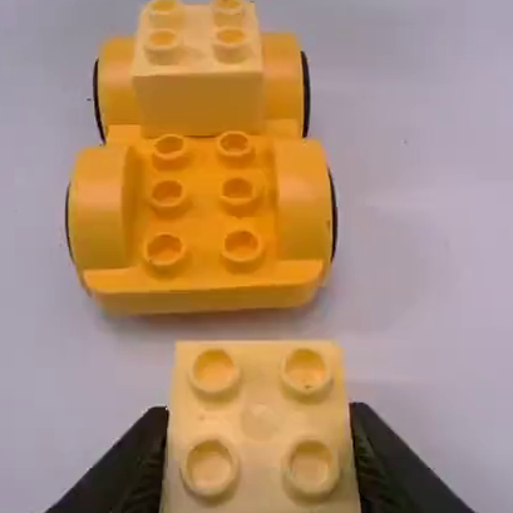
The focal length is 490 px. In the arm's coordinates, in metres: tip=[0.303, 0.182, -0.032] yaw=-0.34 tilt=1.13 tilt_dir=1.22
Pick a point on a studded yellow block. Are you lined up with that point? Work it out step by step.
Studded yellow block: at (215, 222)
Where the gripper would land, going straight down: (261, 433)
Offset right in the picture ≈ -0.010 m
Offset up in the picture ≈ 0.043 m
Picture right, in the arm's axes = (cos(yaw), sin(yaw)) = (cos(-0.34), sin(-0.34)) = (0.943, -0.333)
Picture up, in the arm's axes = (-sin(yaw), cos(yaw)) = (0.333, 0.943)
Move = offset right · picture right + offset up · picture up = -0.010 · (0.943, -0.333) + 0.043 · (0.333, 0.943) = (0.005, 0.044) m
Goal = tip + move = (0.303, 0.182) + (0.005, 0.044) = (0.308, 0.226) m
Distance to move = √(0.005² + 0.044²) = 0.044 m
Lined up (within 0.02 m)? 0.044 ≥ 0.02, so no
